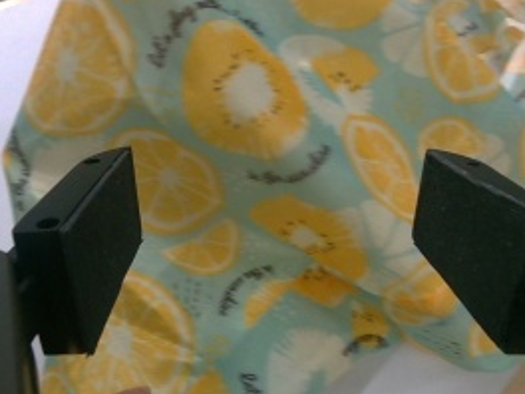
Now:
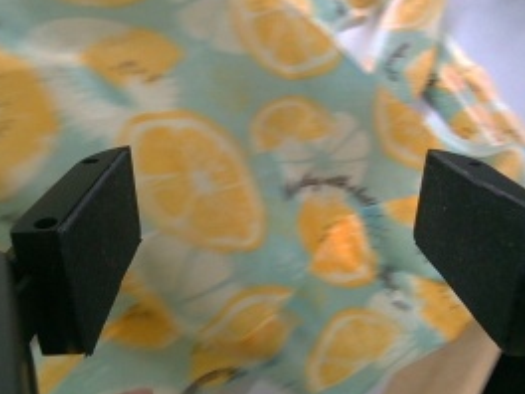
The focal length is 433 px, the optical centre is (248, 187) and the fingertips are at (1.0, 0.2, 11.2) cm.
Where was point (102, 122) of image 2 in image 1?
[330, 114]
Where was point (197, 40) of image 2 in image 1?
[392, 62]
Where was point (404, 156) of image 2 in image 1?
out of view
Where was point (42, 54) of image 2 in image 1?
[290, 59]
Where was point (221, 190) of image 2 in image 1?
[401, 182]
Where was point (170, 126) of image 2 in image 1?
[364, 126]
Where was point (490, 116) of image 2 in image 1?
out of view
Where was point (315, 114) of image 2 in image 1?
[470, 134]
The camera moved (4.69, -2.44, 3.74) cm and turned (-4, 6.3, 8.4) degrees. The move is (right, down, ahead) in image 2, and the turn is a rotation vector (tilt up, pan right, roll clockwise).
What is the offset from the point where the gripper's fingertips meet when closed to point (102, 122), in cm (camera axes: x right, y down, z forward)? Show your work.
Match in image 1: (330, 114)
Lens distortion: small
With the camera's turn undone = (330, 114) rotated by (4, -6.3, -8.4) degrees = (269, 76)
Shift in x = 269 − 102 = 167 px
Pixels from centre = 269 − 248 = 21 px
Depth = (focal length × move right − pixels from centre × move ahead) / shift = (433 × 4.69 − 21 × 3.74) / 167 = (2030.77 − 78.54) / 167 = 1952.23 / 167 = 11.7 cm
Right of the camera = (x − centre x) × depth / focal length = (102 − 248) × 11.7 / 433 = -3.9 cm
Down from the camera = (y − centre y) × depth / focal length = (122 − 187) × 11.7 / 433 = -1.8 cm
Offset = (right, down, depth) − fingertips = (-3.9, -1.8, 11.7) − (1.0, 0.2, 11.2) = (-4.9, -2.0, 0.5) cm
Between the fingers? maybe
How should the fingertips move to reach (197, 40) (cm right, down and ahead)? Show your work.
Match in image 1: (392, 62)
Lens distortion: small
With the camera's turn undone = (392, 62) rotated by (4, -6.3, -8.4) degrees = (322, 16)
Shift in x = 322 − 197 = 125 px
Pixels from centre = 322 − 248 = 74 px
Depth = (focal length × move right − pixels from centre × move ahead) / shift = (433 × 4.69 − 74 × 3.74) / 125 = (2030.77 − 276.76) / 125 = 1754.01 / 125 = 14.0 cm
Right of the camera = (x − centre x) × depth / focal length = (197 − 248) × 14.0 / 433 = -1.6 cm
Down from the camera = (y − centre y) × depth / focal length = (40 − 187) × 14.0 / 433 = -4.8 cm
Offset = (right, down, depth) − fingertips = (-1.6, -4.8, 14.0) − (1.0, 0.2, 11.2) = (-2.6, -5.0, 2.8) cm
Between the fingers? no
